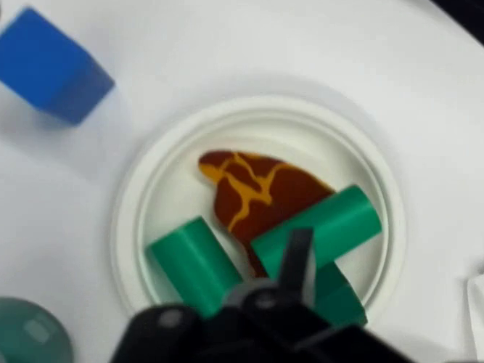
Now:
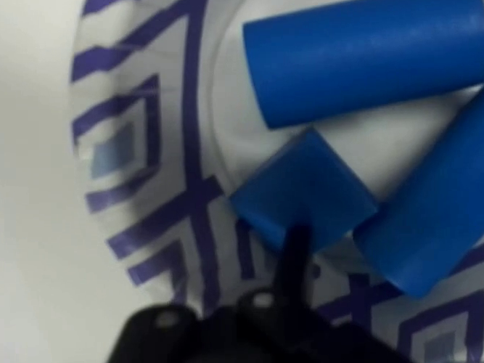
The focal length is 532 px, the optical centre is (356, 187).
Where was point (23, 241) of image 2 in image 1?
out of view
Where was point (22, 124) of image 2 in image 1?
out of view
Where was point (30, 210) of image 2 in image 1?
out of view
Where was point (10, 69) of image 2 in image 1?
out of view
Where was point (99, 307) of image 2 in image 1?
out of view
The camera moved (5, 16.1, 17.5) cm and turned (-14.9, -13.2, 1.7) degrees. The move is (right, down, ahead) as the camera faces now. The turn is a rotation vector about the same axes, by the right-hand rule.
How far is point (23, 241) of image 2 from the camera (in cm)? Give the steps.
Same point in image 1: out of view, so can't triangulate
Depth by eye ≈ 17.1 cm
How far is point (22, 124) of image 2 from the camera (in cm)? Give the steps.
Same point in image 1: out of view, so can't triangulate
Depth by eye ≈ 16.2 cm
